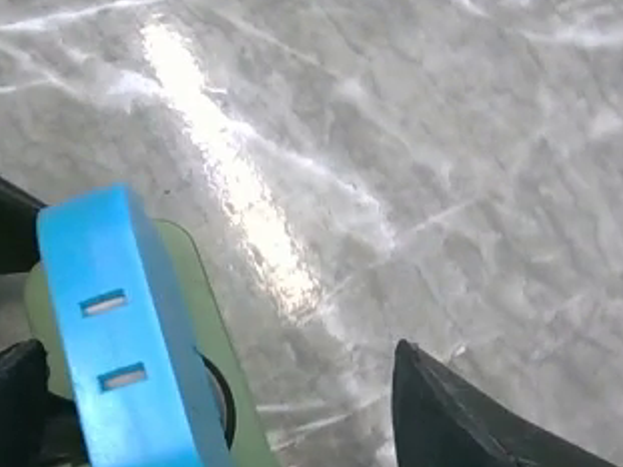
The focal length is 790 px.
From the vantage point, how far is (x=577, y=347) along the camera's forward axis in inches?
8.86

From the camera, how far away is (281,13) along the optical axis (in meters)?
0.242

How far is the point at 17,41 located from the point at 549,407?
0.617ft

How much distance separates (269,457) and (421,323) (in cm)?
5.9

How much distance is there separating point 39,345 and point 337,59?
5.26 inches

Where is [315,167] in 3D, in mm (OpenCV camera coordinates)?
(1, -19, 232)

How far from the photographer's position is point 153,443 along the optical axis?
0.381 feet

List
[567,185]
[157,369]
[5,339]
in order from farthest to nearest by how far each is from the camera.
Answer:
[567,185]
[5,339]
[157,369]

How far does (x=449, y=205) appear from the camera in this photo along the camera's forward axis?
0.760 feet

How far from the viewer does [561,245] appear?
0.759 feet

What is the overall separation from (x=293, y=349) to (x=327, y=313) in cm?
1.4

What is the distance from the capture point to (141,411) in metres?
0.118

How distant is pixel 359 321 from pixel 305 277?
20mm

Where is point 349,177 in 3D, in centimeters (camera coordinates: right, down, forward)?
(1.1, -1.6, 23.2)

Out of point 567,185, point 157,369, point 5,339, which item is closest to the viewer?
point 157,369

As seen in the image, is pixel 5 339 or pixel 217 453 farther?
pixel 5 339

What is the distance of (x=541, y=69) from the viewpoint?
0.243m

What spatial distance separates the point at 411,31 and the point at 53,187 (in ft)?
0.383

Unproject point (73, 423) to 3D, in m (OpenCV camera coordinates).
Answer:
(-0.049, 0.039, 0.158)

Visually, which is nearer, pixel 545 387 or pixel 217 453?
pixel 217 453

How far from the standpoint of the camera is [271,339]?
0.220 meters

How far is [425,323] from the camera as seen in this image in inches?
8.80
